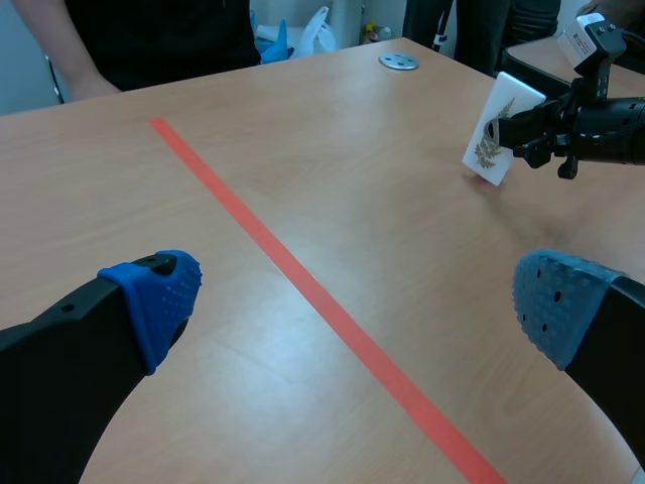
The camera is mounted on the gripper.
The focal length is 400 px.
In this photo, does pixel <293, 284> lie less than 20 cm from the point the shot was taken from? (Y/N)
N
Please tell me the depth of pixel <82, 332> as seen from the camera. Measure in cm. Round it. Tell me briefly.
About 7 cm.
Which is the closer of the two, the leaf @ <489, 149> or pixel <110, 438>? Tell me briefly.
pixel <110, 438>
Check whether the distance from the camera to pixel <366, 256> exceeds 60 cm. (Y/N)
N
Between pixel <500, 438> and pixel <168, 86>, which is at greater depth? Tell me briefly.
I think pixel <168, 86>.
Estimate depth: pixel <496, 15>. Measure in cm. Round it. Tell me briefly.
The depth is 140 cm.
